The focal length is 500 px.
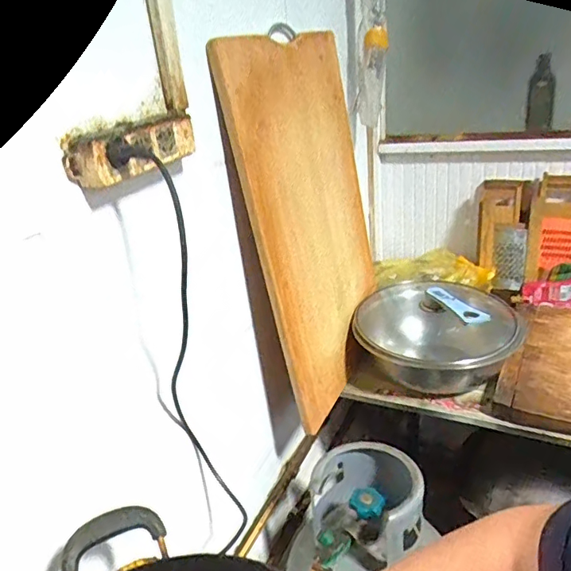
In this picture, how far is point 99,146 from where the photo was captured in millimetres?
520

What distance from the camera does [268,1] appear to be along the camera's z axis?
0.933 metres

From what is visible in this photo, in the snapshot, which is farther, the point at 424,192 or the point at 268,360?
the point at 424,192

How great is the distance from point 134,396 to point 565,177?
1.263 m

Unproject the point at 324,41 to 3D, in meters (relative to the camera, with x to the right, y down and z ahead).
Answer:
(0.080, -0.498, 1.031)

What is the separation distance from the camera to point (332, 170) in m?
1.034

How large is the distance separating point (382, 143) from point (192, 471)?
103.2 centimetres

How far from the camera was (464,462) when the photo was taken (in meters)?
1.559

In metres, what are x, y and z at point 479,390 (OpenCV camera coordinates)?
(0.393, 0.214, 1.025)

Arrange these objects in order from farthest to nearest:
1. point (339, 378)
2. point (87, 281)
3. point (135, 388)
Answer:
point (339, 378)
point (135, 388)
point (87, 281)

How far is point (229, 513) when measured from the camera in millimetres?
782

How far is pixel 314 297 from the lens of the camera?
0.995m

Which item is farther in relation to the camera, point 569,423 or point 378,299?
point 378,299

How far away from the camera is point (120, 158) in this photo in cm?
54.1

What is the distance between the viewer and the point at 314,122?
3.220 ft

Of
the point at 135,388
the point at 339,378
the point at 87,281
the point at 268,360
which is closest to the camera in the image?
the point at 87,281

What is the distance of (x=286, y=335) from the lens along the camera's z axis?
901 millimetres

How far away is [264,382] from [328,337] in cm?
16.9

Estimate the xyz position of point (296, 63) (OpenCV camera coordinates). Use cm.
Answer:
(1.9, -40.2, 91.4)

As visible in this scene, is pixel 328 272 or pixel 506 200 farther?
pixel 506 200

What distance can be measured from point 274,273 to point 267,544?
2.008 ft

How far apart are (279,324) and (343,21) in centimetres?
78.7

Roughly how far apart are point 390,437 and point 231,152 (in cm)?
118.6
